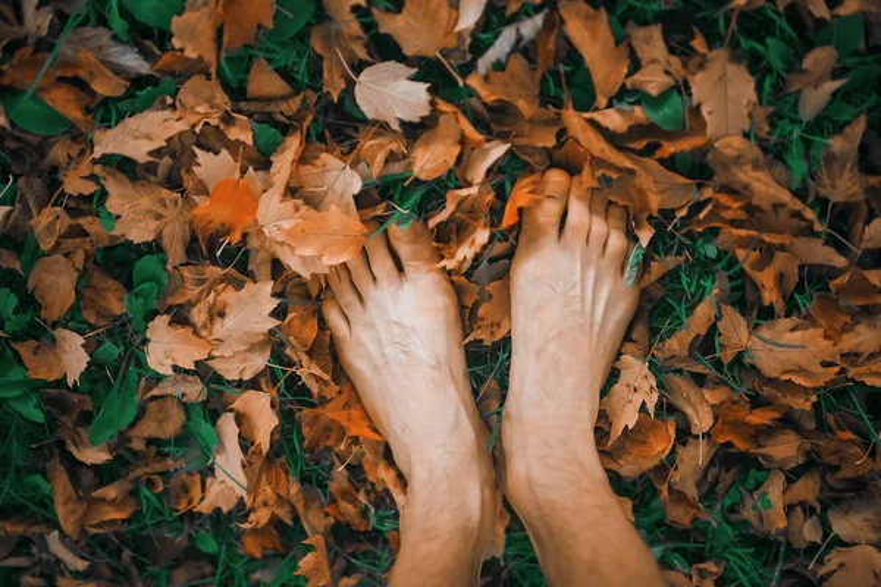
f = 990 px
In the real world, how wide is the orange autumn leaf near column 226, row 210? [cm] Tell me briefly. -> Probably around 4.9 cm.
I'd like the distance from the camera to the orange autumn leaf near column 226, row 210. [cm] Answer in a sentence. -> It's roughly 69.2 cm from the lens.
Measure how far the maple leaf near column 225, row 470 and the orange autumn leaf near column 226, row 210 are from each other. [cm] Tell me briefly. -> approx 20.1 cm
